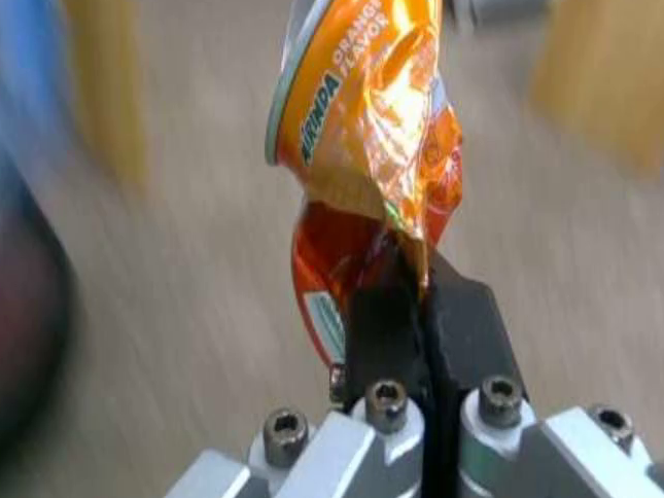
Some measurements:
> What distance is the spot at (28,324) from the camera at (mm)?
341
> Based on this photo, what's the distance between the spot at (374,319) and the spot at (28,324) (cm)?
30.9
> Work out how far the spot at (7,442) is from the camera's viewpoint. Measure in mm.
300
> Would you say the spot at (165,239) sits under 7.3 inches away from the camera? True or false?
False
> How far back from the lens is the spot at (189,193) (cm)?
44.8
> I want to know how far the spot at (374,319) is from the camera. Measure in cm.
11.6
